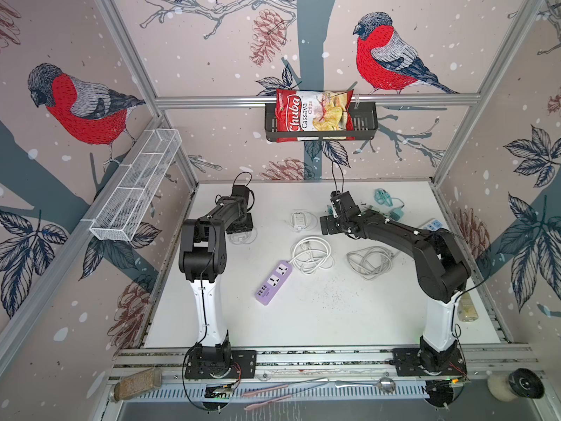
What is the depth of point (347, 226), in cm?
74.4
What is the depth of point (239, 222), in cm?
89.1
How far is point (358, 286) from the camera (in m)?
0.907
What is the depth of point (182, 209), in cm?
120.6
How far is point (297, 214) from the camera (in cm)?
108.8
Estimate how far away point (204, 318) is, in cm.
61.5
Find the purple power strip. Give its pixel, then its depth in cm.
(273, 283), 87.9 cm
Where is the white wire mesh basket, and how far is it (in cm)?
(123, 211), 73.0 cm
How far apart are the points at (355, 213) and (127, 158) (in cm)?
73.9
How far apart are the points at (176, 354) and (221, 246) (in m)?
0.450
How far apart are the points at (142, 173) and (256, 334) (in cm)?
63.9
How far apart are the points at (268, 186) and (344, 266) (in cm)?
56.3
